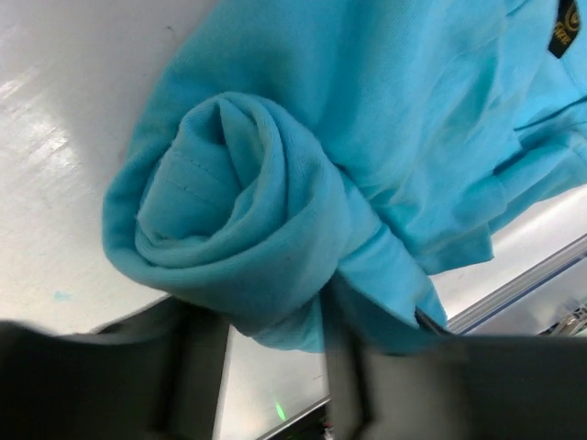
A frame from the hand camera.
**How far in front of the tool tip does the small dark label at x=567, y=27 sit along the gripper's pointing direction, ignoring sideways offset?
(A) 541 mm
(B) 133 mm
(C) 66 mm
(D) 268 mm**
C

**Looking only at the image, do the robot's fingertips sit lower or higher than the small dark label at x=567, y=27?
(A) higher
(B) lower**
B

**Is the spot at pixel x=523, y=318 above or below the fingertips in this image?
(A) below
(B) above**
A

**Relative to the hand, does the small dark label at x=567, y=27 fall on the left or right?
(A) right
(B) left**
A

